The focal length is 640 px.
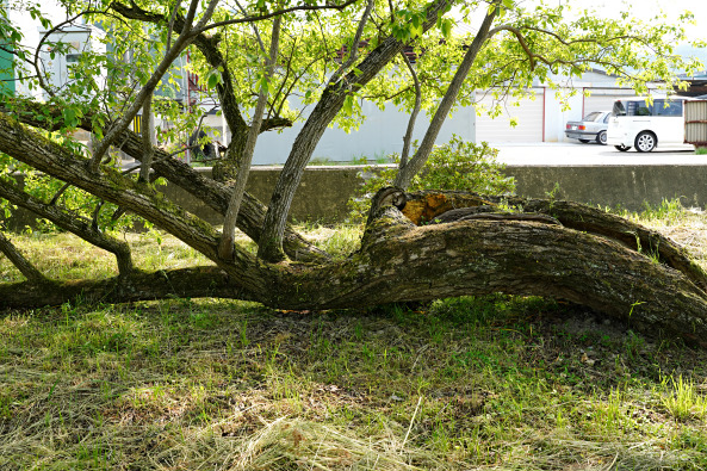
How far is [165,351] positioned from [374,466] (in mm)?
1870

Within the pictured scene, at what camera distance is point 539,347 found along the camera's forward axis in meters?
3.94

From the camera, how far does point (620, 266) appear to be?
4.01 m

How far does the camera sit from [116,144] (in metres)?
5.36

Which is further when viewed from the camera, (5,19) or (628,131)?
(628,131)

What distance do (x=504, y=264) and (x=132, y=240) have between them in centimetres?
547

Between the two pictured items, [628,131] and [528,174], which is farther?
[628,131]

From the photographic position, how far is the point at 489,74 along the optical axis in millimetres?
6681

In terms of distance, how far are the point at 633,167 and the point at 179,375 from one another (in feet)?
25.1

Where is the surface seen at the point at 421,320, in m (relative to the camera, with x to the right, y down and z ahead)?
(0.48, 0.60, 4.53)

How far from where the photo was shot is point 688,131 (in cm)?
1972

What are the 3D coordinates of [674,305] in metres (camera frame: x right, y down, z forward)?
(1.94, 0.42, 3.84)

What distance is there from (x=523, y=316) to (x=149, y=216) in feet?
8.96

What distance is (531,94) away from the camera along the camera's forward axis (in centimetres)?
720

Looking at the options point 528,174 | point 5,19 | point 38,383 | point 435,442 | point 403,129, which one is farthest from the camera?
point 403,129

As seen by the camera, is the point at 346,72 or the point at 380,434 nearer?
the point at 380,434

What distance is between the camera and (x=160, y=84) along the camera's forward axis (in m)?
4.66

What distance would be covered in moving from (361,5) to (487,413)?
12.6 feet

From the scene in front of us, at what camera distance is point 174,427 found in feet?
10.1

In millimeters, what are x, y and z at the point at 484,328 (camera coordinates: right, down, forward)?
(878, 623, 4281)

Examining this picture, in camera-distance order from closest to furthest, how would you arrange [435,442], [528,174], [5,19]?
[435,442] → [5,19] → [528,174]

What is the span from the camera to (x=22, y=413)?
10.7 ft

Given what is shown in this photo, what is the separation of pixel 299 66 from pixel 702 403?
4.73 m
